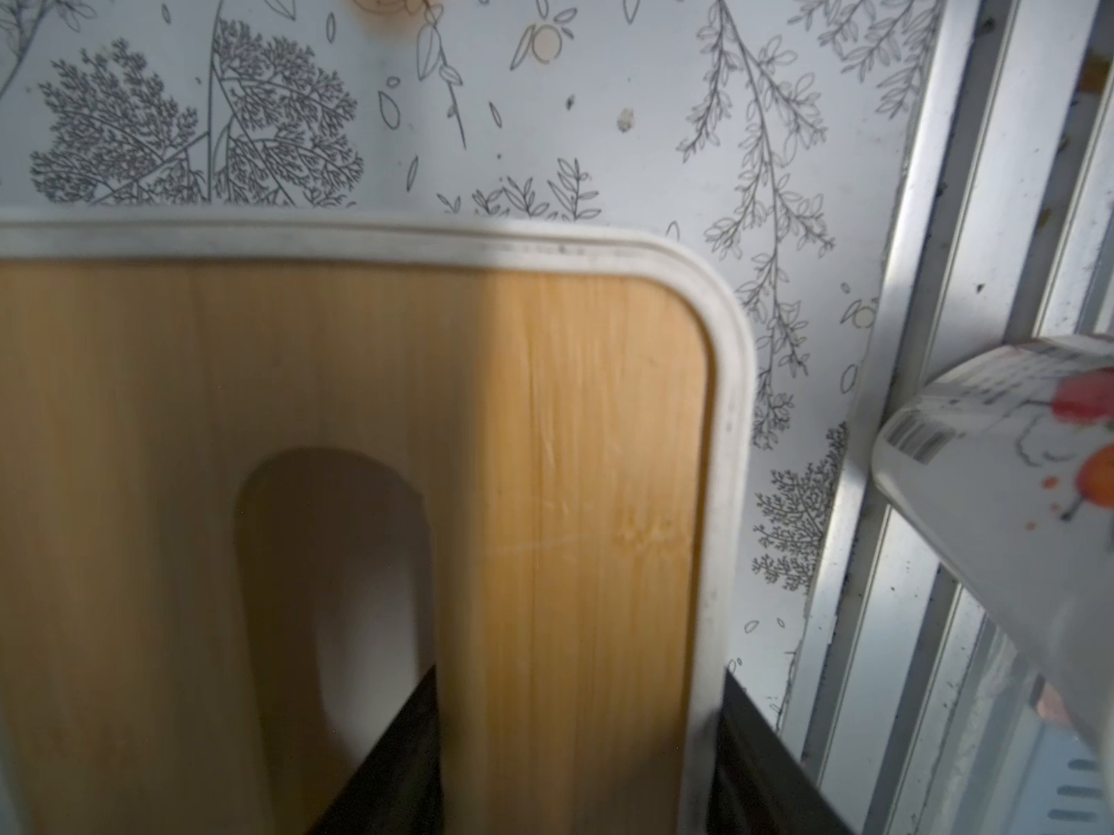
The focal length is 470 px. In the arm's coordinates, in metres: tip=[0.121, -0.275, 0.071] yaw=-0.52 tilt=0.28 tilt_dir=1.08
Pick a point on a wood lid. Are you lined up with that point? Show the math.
Wood lid: at (574, 433)
Going straight down, the gripper lands at: (569, 546)
Gap right in the image: about 0.001 m
Gap up in the image: about 0.051 m
Image right, in the arm's axes = (cos(yaw), sin(yaw)) = (cos(-0.52), sin(-0.52)) = (0.868, -0.497)
Image up, in the arm's axes = (-sin(yaw), cos(yaw)) = (0.497, 0.868)
Move = gap right * image right + gap up * image up = 0.001 * (0.868, -0.497) + 0.051 * (0.497, 0.868) = (0.026, 0.044) m
Target = tip + move = (0.121, -0.275) + (0.026, 0.044) = (0.147, -0.231) m
Length of the move = sqrt(0.026^2 + 0.044^2) = 0.051 m
Lined up (within 0.02 m)? 0.051 >= 0.02, so no
